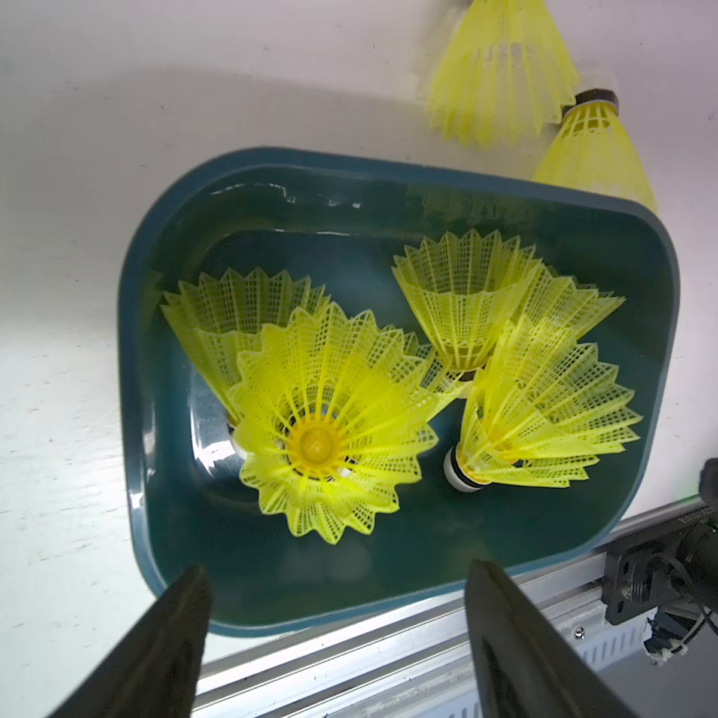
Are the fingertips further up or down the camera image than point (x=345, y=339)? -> down
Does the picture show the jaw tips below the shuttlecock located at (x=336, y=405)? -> yes
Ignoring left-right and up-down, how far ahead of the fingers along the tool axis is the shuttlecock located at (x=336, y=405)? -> 67 mm
